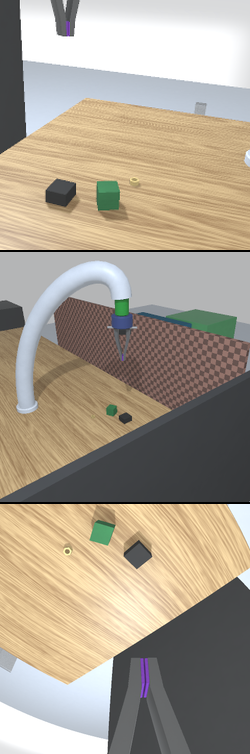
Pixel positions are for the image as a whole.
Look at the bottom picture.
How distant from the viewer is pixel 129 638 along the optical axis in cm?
48.0

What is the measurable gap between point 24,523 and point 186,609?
41.4cm

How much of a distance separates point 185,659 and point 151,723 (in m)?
0.276

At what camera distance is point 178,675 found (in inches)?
24.22

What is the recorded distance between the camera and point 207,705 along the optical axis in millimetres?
463

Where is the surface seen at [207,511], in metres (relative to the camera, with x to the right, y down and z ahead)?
(0.151, -0.219, 0.247)

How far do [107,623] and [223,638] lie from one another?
1.336ft

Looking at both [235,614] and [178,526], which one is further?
[235,614]

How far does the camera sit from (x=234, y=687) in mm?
429

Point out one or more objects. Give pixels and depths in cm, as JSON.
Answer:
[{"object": "cube", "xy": [102, 532], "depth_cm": 26.1}, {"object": "nut", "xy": [66, 552], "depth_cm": 31.3}, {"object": "block", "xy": [137, 554], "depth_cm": 29.8}]

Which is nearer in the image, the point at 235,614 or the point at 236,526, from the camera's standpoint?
the point at 236,526

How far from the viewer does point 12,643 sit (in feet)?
1.697

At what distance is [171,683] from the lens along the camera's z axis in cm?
61.8

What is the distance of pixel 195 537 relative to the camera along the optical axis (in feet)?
0.942

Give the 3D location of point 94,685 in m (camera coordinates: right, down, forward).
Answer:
(-0.403, 0.732, 2.200)

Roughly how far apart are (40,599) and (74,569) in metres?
0.126

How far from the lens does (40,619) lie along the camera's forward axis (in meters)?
0.440
